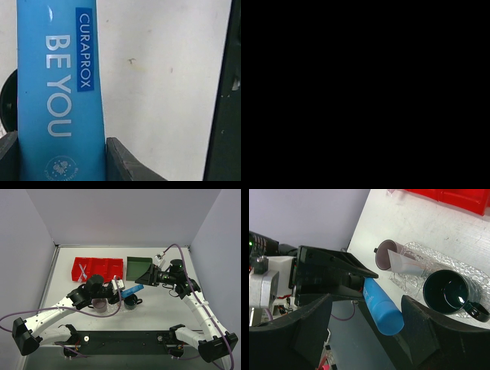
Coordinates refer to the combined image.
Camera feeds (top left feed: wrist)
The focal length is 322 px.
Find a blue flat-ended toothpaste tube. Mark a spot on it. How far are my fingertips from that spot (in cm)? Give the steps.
Where the fingertips would meet: pixel (62, 143), depth ≈ 14.9 cm
Blue flat-ended toothpaste tube: pixel (58, 29), depth ≈ 12.1 cm
Ahead = object depth - fingertip depth = 12.1 - 14.9 = -2.8 cm
Right of the fingertips ≈ -0.1 cm
Down from the fingertips ≈ -4.6 cm
Distance = √(ahead² + right² + down²) = √((-2.8)² + (-0.1)² + (-4.6)²) = 5.4 cm
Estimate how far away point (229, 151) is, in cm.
35.6
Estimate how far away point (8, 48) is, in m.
0.398
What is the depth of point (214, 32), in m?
0.395
